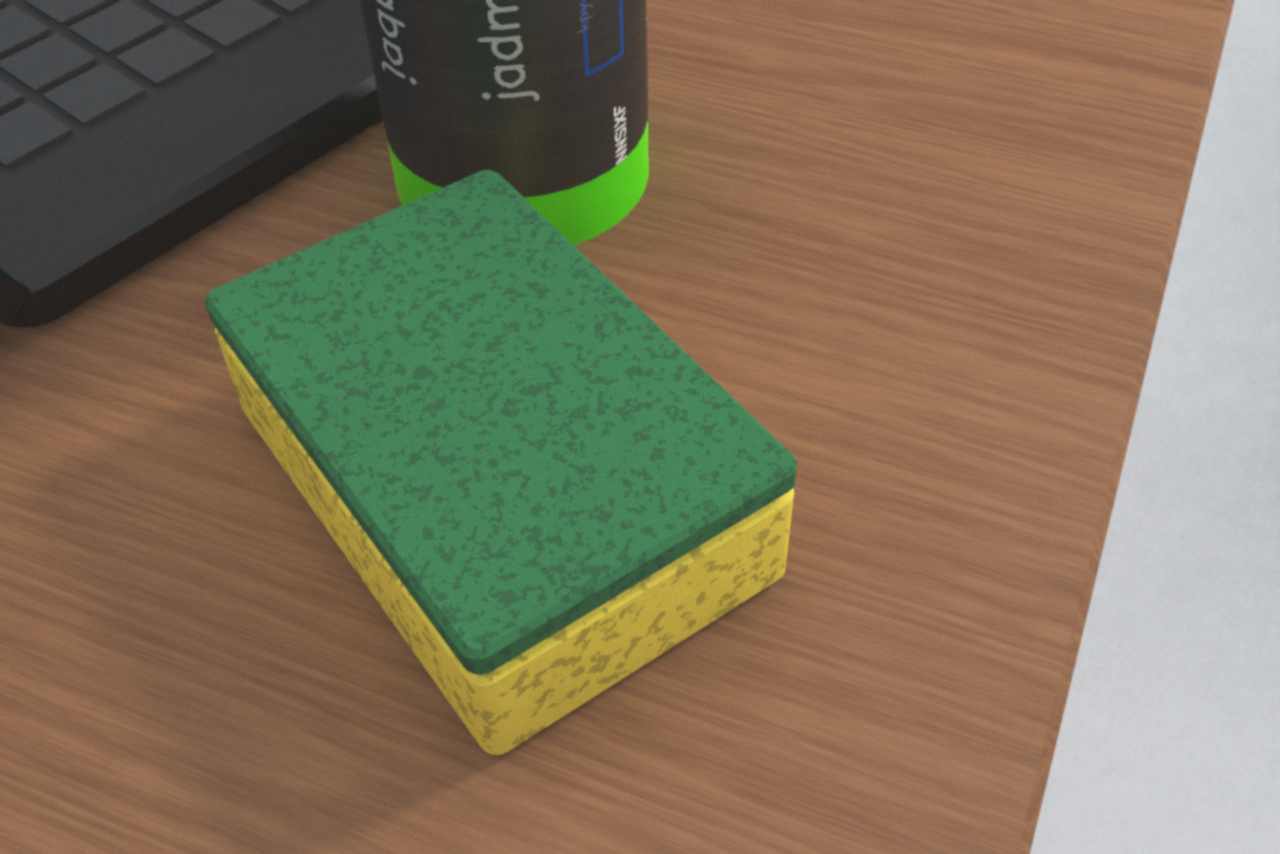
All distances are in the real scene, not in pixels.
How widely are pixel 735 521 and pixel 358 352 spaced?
2.68 inches

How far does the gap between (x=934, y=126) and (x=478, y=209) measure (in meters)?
0.119

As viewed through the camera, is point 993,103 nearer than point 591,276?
No

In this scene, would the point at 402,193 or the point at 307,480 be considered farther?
the point at 402,193

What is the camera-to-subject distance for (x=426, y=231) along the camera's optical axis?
0.238m

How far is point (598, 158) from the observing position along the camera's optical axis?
268mm

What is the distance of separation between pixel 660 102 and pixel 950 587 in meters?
0.144

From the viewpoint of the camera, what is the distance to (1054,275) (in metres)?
0.272

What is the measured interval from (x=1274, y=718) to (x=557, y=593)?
917 millimetres

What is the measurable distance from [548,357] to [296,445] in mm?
43

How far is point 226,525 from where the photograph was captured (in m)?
0.234

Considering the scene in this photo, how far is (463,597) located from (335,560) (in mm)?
50

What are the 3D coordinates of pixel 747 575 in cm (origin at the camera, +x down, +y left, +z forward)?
(2.4, -1.7, 21.4)

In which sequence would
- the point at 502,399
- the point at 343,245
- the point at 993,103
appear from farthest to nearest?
the point at 993,103
the point at 343,245
the point at 502,399

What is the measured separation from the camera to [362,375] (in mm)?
215

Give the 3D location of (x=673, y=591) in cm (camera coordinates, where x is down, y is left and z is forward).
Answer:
(2.5, -0.5, 20.2)

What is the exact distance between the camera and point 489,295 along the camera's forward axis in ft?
0.745

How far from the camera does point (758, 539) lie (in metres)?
0.208

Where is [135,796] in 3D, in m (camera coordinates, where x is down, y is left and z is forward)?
(0.055, 0.075, 0.201)

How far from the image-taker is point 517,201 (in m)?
0.243

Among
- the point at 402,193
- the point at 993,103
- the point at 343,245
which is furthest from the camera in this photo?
the point at 993,103

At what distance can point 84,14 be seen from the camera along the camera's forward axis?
1.049ft

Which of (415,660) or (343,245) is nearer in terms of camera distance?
(415,660)
